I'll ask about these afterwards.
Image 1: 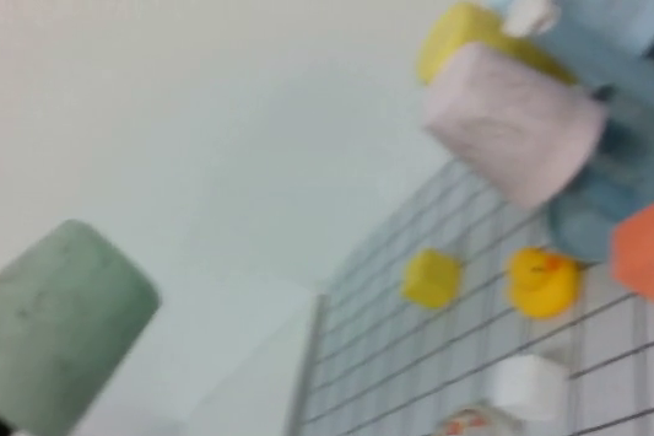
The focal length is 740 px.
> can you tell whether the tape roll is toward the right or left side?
right
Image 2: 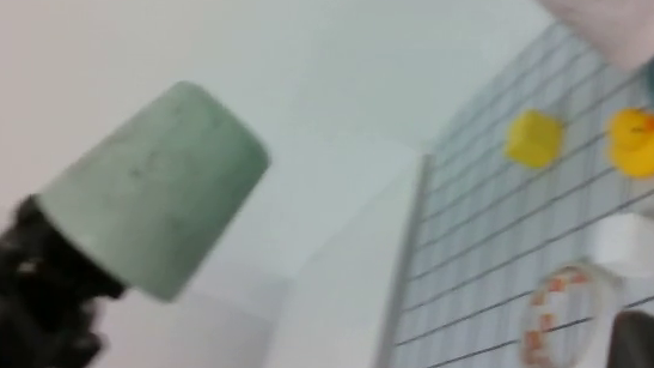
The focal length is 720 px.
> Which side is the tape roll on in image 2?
right
